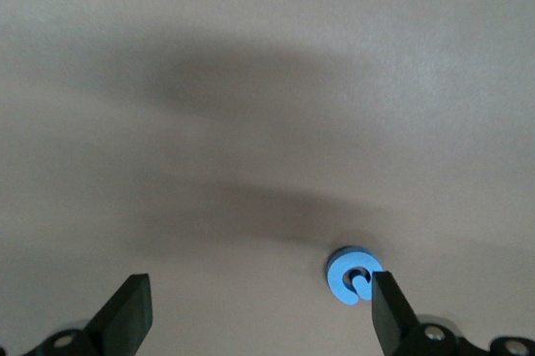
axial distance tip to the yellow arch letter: Yellow arch letter not visible.
